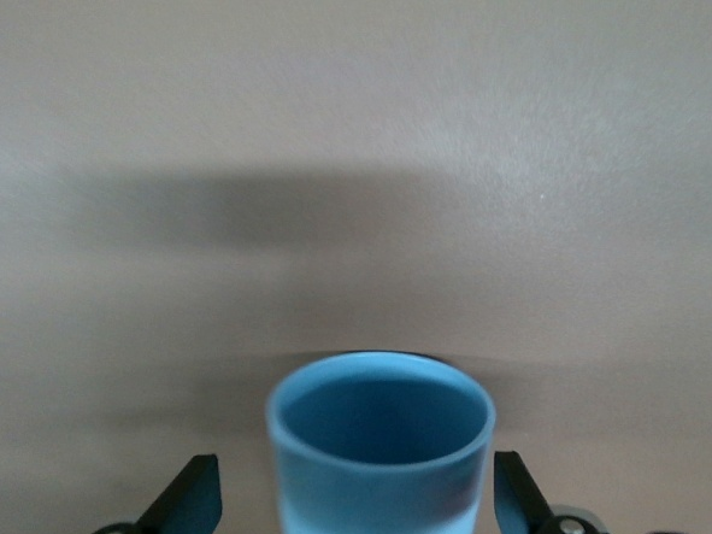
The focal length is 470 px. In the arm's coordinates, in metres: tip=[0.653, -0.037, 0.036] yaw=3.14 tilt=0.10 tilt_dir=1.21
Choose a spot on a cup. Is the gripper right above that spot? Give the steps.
Cup: at (381, 434)
Going straight down, the gripper lands at: (357, 460)
Error right in the picture ~ 0.007 m
Error up in the picture ~ -0.005 m (as if seen from straight overhead; perspective puts the point's pixel above the landing spot)
Picture right, in the arm's axes = (cos(yaw), sin(yaw)) = (cos(3.14), sin(3.14)) = (-1.000, 0.002)
Picture up, in the arm's axes = (-sin(yaw), cos(yaw)) = (-0.002, -1.000)
Move = error right * picture right + error up * picture up = 0.007 * (-1.000, 0.002) + (-0.005) * (-0.002, -1.000) = (-0.007, 0.005) m
New position = tip + move = (0.653, -0.037) + (-0.007, 0.005) = (0.646, -0.032) m
Distance to move = sqrt((-0.007)**2 + 0.005**2) = 0.009 m
Lined up (within 0.02 m)? 0.009 < 0.02, so yes
